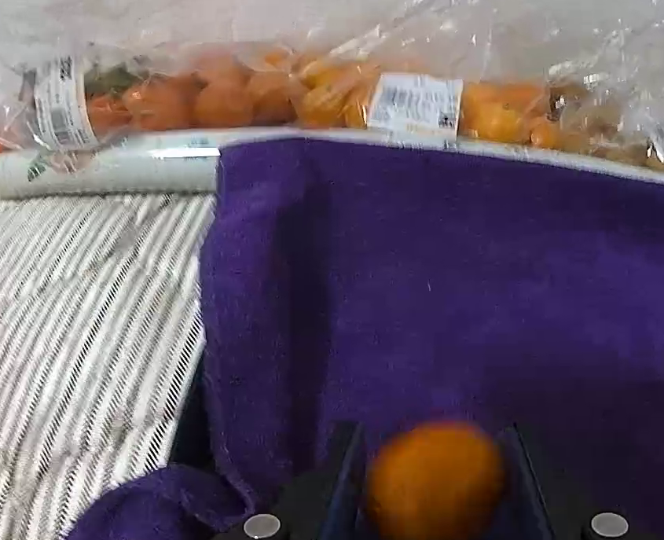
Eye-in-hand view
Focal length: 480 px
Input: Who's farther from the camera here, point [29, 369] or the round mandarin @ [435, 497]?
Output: The farther one is point [29, 369].
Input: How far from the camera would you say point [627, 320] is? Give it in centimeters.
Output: Point [627, 320] sits about 17.3 centimeters away.
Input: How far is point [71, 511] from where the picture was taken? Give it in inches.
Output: It's roughly 5.2 inches from the lens.
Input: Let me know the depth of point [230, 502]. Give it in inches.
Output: That's 4.2 inches.
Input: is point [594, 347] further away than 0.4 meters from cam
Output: No
